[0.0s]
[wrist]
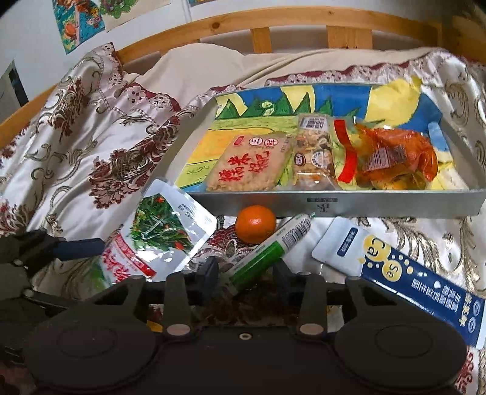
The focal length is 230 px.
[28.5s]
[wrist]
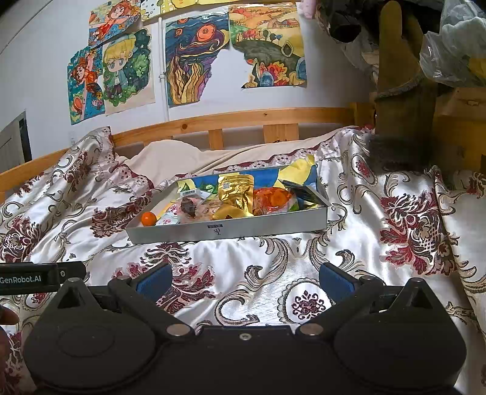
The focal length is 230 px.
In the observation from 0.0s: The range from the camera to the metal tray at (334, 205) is one hundred sixty-seven millimetres.
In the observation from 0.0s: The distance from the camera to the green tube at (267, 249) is one hundred sixty-one millimetres.
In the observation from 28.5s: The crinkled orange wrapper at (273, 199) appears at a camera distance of three hundred twenty-five millimetres.
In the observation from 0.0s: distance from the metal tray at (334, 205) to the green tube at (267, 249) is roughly sixty-two millimetres
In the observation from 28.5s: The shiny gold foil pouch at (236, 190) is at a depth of three hundred seventy-five millimetres.
